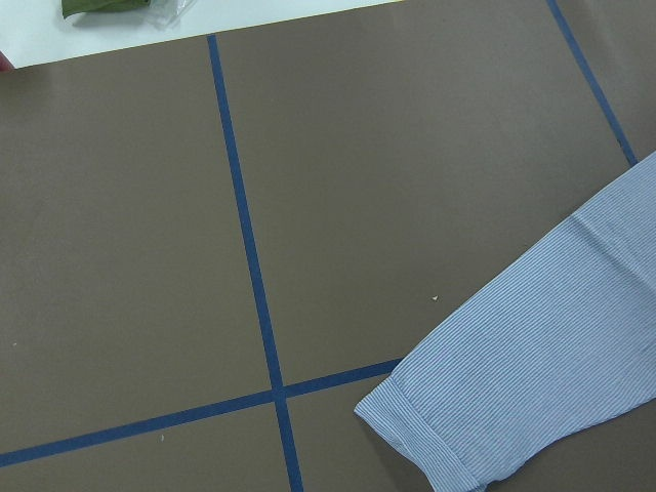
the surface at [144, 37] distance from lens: 654 mm
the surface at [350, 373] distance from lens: 415 mm
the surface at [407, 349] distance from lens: 424 mm
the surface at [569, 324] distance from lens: 432 mm
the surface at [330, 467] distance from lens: 390 mm
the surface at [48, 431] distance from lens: 396 mm
